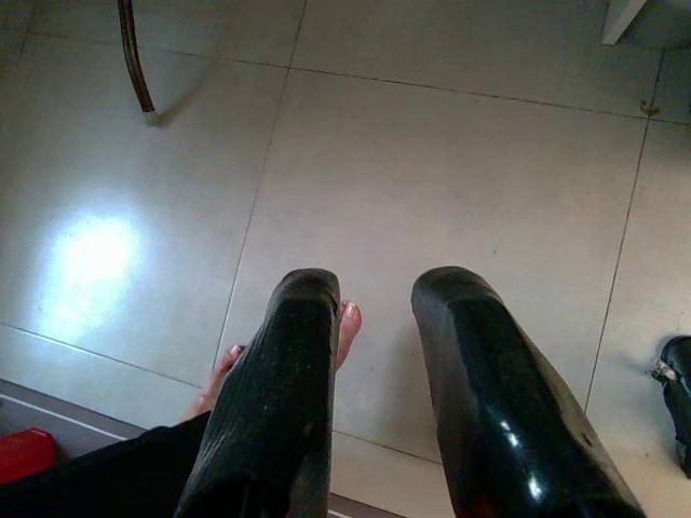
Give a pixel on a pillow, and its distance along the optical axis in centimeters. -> not in this picture
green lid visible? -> no
